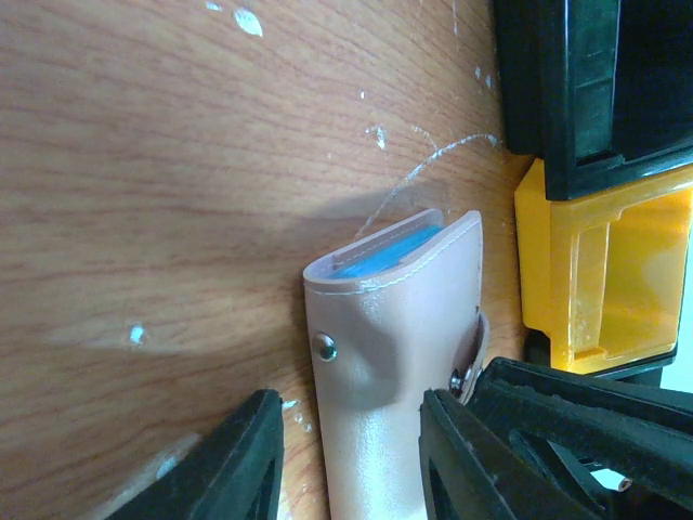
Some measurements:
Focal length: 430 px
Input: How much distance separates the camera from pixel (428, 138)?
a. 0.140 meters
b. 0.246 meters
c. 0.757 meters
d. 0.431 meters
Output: a
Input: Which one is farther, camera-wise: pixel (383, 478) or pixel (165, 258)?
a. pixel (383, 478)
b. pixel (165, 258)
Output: a
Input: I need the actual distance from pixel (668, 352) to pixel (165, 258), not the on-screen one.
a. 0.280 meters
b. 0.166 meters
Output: a
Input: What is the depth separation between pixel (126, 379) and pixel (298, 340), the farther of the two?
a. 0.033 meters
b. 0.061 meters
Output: a
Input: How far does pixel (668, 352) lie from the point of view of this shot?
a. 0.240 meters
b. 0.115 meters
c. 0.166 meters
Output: a
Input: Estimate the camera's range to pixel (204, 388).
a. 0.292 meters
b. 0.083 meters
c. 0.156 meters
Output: b
